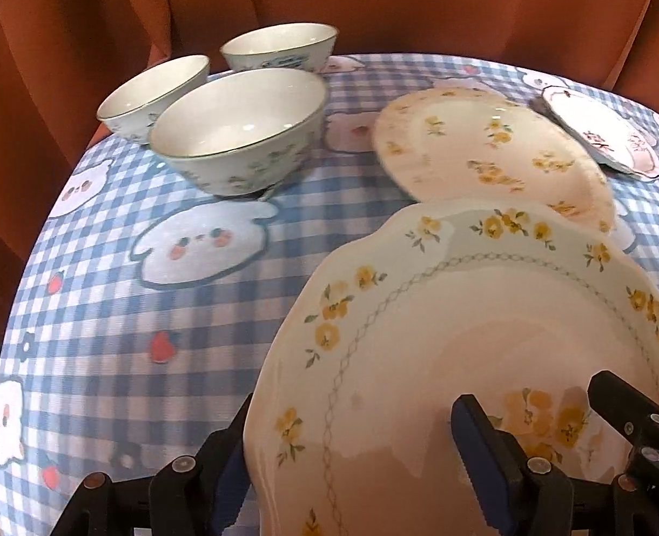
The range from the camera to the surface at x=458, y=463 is 10.2 cm.
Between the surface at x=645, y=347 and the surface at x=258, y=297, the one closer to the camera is the surface at x=645, y=347.
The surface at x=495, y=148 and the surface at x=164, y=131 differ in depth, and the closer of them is the surface at x=164, y=131.
